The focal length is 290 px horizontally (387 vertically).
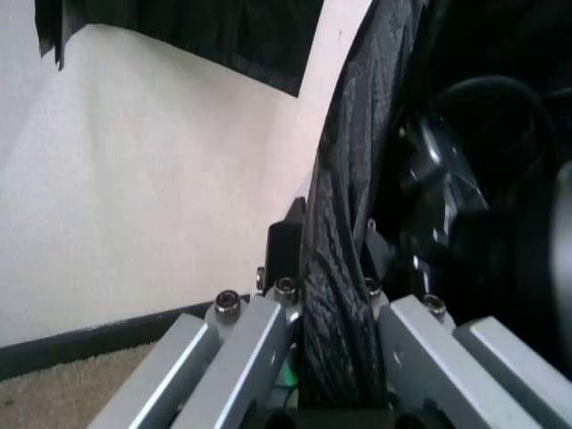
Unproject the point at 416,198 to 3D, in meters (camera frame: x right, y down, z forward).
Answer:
(0.075, -0.008, 0.164)

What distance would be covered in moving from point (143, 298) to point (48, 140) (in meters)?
0.24

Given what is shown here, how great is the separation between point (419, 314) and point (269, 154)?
39.2 centimetres

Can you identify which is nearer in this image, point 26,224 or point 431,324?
point 431,324

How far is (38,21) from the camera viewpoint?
211 millimetres

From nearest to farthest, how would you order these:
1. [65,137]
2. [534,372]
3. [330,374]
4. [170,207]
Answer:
[534,372] → [330,374] → [65,137] → [170,207]

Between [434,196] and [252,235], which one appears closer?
[434,196]

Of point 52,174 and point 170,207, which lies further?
point 170,207

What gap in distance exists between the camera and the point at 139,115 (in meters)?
0.35

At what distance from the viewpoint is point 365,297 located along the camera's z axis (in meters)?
0.09

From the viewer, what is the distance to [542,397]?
0.201 ft

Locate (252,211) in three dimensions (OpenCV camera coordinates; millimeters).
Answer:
(-54, -7, 497)

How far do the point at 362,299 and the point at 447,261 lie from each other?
0.276 ft

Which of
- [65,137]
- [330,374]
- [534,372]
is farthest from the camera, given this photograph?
[65,137]

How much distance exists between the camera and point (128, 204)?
394mm

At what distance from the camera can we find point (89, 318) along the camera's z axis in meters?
0.46

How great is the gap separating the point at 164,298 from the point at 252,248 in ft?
0.55

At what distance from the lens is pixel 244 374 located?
6.7cm

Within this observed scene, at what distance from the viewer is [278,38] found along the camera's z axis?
12.19 inches

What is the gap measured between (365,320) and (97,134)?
14.13 inches

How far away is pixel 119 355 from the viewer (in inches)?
19.61

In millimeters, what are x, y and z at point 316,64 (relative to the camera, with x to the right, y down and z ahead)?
(47, -162, 411)

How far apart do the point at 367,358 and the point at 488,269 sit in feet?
0.27
